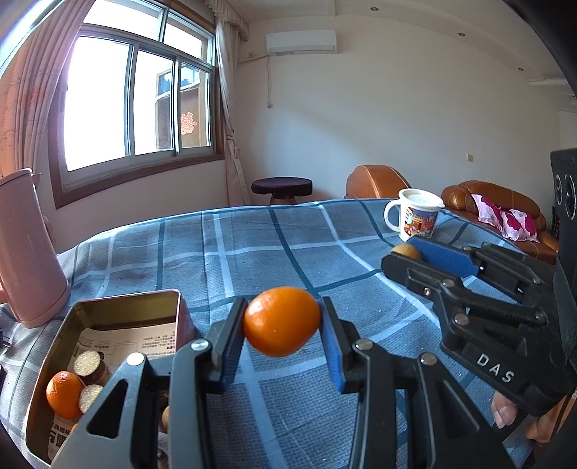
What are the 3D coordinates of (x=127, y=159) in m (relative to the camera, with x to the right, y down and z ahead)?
(-0.967, -0.545, 1.051)

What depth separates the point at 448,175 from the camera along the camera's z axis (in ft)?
6.538

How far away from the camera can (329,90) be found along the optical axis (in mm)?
1921

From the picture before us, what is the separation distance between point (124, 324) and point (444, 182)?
116.27 inches

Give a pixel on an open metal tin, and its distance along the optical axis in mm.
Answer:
[108, 307], 183 mm

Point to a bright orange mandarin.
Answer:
[282,320]

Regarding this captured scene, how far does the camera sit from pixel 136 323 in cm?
20.3

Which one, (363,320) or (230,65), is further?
(230,65)

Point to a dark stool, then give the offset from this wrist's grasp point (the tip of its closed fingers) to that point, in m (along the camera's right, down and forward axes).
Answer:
(282, 188), offset (0.004, -0.576, 1.858)

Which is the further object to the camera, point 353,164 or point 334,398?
point 353,164

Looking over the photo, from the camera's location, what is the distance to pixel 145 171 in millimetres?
1172

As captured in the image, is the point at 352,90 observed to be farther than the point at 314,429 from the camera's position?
Yes

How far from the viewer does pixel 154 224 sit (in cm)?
35.7

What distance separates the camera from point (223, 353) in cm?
7.3

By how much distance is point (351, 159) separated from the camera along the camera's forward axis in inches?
87.19

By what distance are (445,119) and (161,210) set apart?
9.973ft

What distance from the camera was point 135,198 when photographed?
1.126 metres

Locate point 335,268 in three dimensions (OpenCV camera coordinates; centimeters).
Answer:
(8.0, 3.3, 32.1)

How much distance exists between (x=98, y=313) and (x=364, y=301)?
1.055 ft

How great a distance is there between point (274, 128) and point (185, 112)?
1.018 metres
